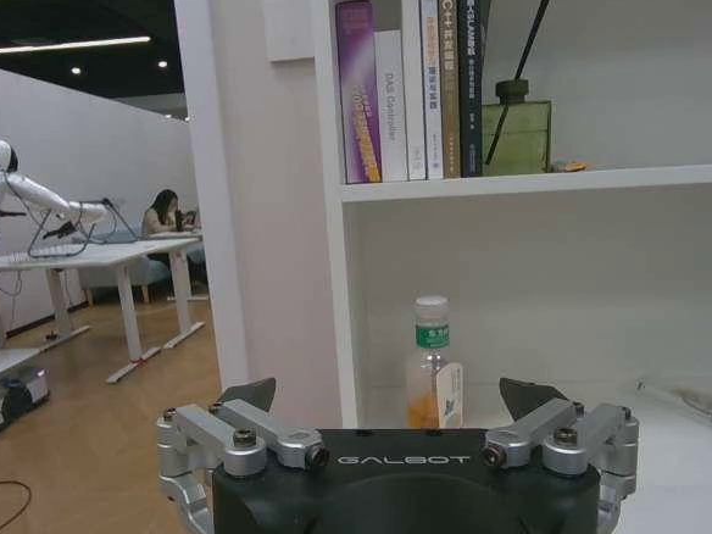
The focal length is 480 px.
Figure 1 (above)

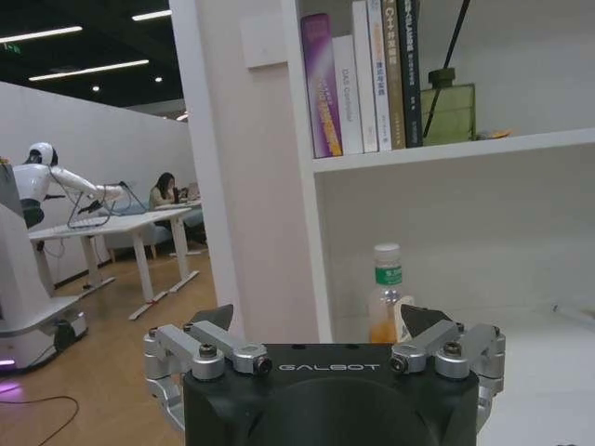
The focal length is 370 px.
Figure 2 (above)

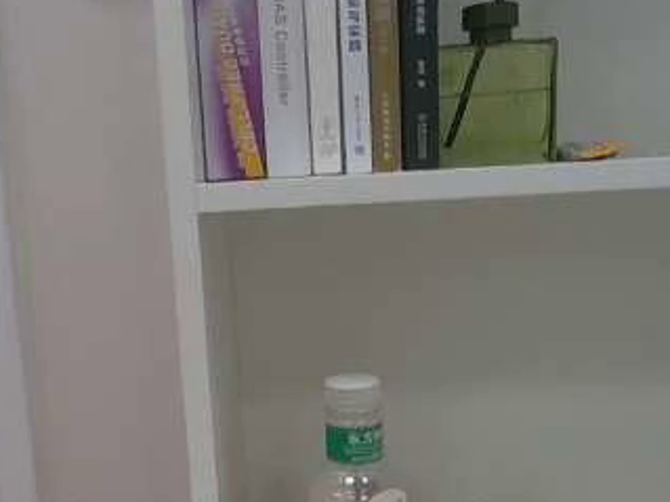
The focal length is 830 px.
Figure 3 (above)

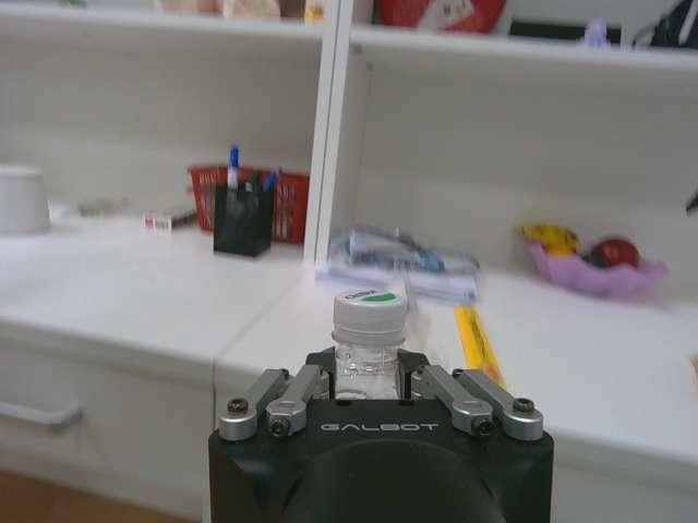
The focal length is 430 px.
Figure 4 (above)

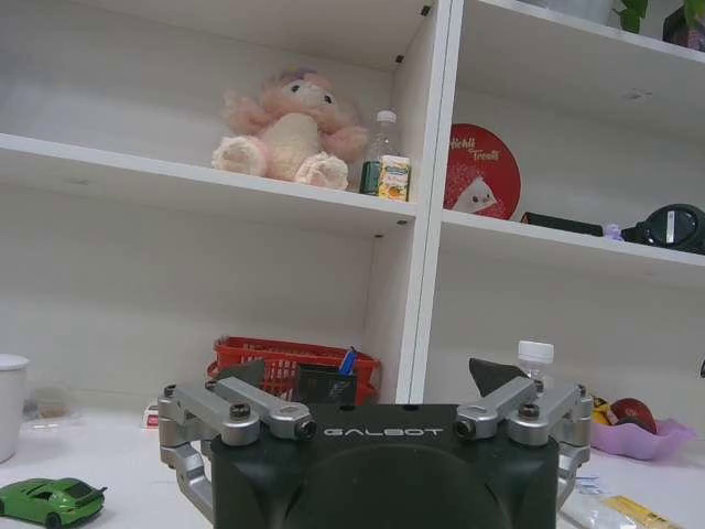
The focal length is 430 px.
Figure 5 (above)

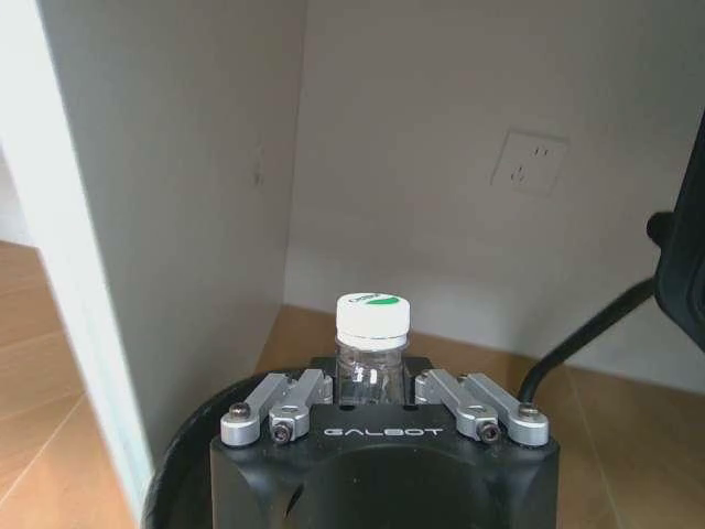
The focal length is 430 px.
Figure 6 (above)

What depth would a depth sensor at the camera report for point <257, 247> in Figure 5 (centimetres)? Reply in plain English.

Looks like 79.1 centimeters.

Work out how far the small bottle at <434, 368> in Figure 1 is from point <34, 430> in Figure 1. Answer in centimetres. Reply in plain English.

Best guess: 252.6 centimeters.

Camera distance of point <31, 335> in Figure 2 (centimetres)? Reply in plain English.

It's 225.2 centimeters away.

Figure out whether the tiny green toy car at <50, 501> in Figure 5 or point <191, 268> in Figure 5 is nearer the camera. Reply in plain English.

The tiny green toy car at <50, 501> in Figure 5 sits closer.

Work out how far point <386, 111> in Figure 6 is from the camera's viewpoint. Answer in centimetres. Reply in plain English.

About 56.4 centimeters.

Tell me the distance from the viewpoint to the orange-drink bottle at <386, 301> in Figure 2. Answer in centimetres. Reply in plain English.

The orange-drink bottle at <386, 301> in Figure 2 sits about 55.2 centimeters away.

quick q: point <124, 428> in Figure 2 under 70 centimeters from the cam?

no

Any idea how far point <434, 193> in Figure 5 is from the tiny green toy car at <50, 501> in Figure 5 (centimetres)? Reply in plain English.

The distance is about 52.9 centimeters.

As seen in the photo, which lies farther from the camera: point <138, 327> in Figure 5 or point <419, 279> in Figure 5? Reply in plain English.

It would be point <138, 327> in Figure 5.

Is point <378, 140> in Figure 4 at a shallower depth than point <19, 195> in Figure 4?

no

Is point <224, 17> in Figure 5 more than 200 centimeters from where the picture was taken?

no

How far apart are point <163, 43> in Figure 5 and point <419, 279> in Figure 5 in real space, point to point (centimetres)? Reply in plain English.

About 64.1 centimeters, straight-line.

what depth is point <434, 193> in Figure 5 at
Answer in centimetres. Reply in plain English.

The depth is 60.9 centimeters.

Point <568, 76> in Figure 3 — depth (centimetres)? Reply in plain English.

I'd estimate 76.7 centimeters.

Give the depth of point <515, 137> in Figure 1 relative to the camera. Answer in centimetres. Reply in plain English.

That's 61.1 centimeters.

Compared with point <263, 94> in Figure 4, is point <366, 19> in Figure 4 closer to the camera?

yes

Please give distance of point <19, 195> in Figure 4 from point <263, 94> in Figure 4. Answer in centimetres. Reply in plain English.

Estimated: 46.6 centimeters.

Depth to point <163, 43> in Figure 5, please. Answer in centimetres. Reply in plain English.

It's roughly 78.7 centimeters from the lens.

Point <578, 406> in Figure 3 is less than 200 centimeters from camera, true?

yes

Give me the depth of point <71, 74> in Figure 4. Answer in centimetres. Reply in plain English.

About 93.5 centimeters from the camera.

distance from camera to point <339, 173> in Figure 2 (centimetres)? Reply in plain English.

It's about 73.9 centimeters away.

